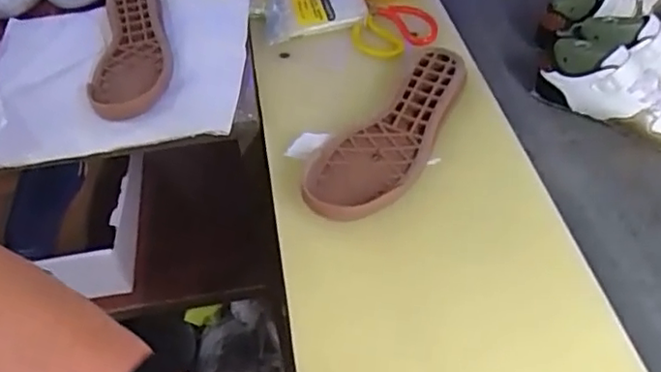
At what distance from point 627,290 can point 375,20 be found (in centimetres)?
44.5

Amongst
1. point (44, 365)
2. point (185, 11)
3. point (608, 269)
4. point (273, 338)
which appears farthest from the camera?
point (273, 338)

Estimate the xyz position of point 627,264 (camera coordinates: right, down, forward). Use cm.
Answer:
(29.9, 7.9, 64.9)

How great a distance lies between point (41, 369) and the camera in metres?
0.329

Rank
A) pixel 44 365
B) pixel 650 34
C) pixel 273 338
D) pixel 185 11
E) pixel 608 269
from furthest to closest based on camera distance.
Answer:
pixel 273 338 → pixel 185 11 → pixel 650 34 → pixel 608 269 → pixel 44 365

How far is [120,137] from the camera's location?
0.692 metres

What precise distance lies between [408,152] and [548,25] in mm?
338

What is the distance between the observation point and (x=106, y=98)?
741 millimetres

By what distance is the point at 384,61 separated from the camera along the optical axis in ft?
2.608

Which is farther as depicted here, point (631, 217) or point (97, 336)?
point (631, 217)

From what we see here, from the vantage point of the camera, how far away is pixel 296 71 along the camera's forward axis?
2.626ft

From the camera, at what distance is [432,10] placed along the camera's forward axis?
0.847m

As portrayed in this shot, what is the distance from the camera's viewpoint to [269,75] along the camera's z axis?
2.634 feet

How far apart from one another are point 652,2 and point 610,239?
0.411 m

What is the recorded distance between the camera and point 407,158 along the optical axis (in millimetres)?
660

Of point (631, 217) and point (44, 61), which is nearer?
point (631, 217)

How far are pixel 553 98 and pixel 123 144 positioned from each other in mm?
532

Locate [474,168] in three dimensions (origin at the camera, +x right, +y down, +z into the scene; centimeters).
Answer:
(14.8, -1.9, 65.5)

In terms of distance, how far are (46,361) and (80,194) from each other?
0.787 m

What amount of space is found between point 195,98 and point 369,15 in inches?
10.22

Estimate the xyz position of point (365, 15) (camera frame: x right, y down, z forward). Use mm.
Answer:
(46, -227, 835)

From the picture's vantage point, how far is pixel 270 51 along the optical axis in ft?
2.689

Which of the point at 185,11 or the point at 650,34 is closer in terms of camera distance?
the point at 650,34
